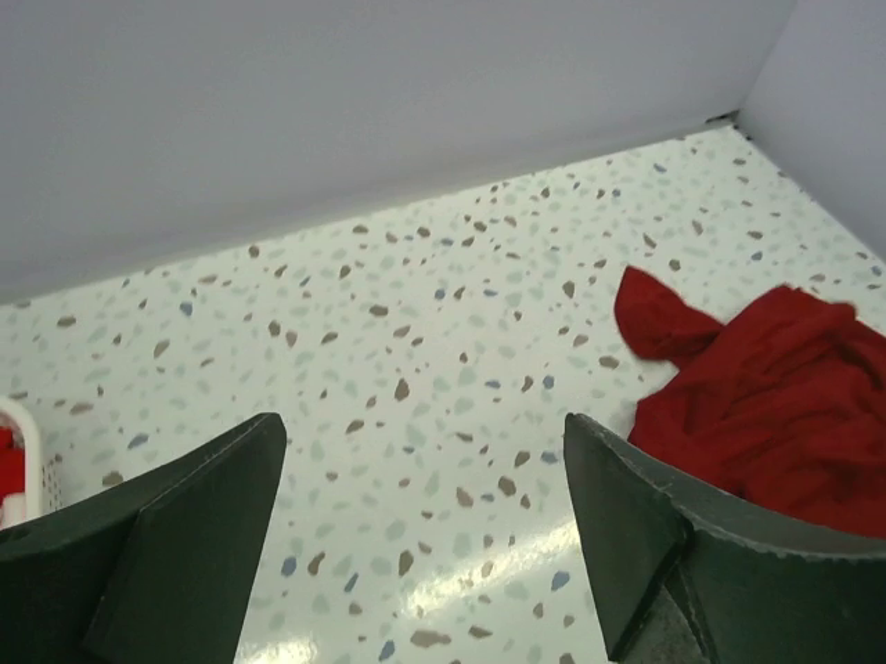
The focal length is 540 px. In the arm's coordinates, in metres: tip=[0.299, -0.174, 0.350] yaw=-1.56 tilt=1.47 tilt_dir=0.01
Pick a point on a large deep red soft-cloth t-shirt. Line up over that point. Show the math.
Large deep red soft-cloth t-shirt: at (770, 414)
Where the gripper would land: (428, 619)
Offset right in the image ≈ 0.306 m
Offset up in the image ≈ 0.158 m
Image right, in the arm's axes = (cos(yaw), sin(yaw)) = (cos(-1.56), sin(-1.56)) = (0.011, -1.000)
Image up, in the arm's axes = (-sin(yaw), cos(yaw)) = (1.000, 0.011)
Move = offset right · image right + offset up · image up = 0.306 · (0.011, -1.000) + 0.158 · (1.000, 0.011) = (0.161, -0.304) m
Target = tip + move = (0.299, -0.174) + (0.161, -0.304) = (0.460, -0.478) m
Distance to move = √(0.161² + (-0.304)²) = 0.344 m
Lined up before the move (within 0.02 m)? 0.344 ≥ 0.02, so no
